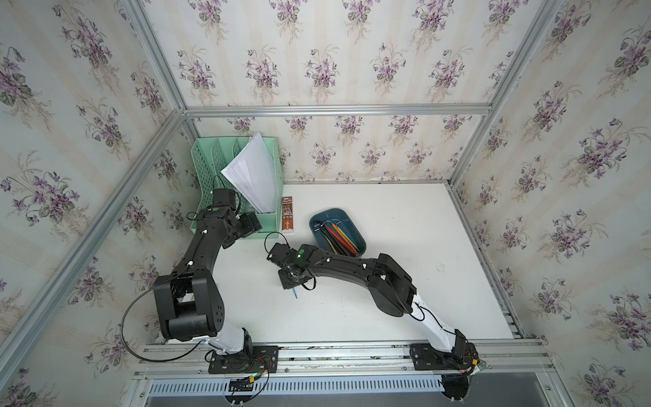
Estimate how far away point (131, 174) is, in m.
0.705
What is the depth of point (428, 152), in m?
1.165
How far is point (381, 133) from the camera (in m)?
1.088
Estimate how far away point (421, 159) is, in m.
1.200
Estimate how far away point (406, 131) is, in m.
1.080
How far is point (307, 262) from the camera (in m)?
0.647
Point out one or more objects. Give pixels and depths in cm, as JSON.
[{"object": "aluminium front rail frame", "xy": [304, 362], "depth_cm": 75.5}]
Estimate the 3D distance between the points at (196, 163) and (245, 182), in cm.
24.9
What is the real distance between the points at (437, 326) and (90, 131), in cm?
98.0
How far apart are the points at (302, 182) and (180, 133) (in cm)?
56.4
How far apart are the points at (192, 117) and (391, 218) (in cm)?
91.6
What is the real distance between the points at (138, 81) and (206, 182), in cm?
43.8
